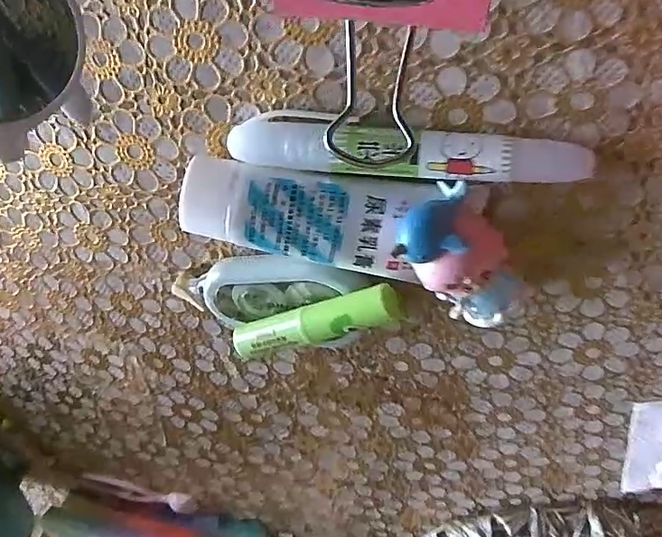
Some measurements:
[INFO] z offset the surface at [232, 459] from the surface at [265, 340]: 13.7cm
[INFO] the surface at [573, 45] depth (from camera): 22.4cm
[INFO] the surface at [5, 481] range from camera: 51.4cm
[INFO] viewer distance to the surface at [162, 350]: 38.8cm
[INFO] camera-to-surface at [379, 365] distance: 35.2cm
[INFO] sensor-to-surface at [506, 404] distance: 35.2cm
